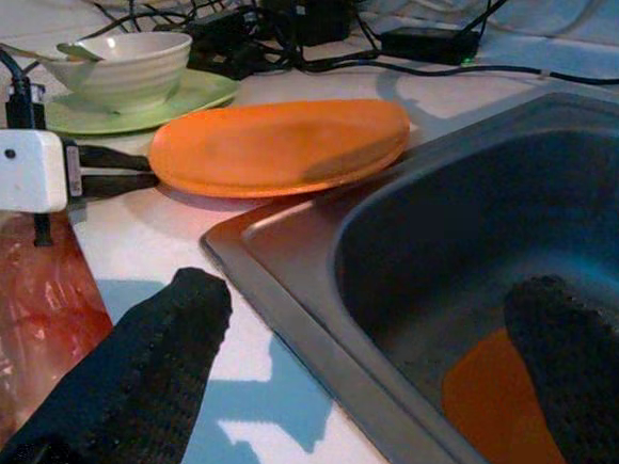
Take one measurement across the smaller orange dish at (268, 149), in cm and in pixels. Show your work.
Physical size ~ 22.0 cm
Edge pixels: (149, 160), (408, 138)
Apparent size = sqrt((408 - 149)**2 + (160 - 138)**2) = 260 px
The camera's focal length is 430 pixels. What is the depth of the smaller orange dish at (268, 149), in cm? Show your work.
Distance = focal length * physical size / apparent size = 430 * 22.0 / 260 = 36.4 cm
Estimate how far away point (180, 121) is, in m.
0.414
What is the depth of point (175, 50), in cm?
46.4
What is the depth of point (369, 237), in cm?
33.0
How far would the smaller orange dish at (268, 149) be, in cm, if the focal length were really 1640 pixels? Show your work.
Distance = focal length * physical size / apparent size = 1640 * 22.0 / 260 = 138.8 cm
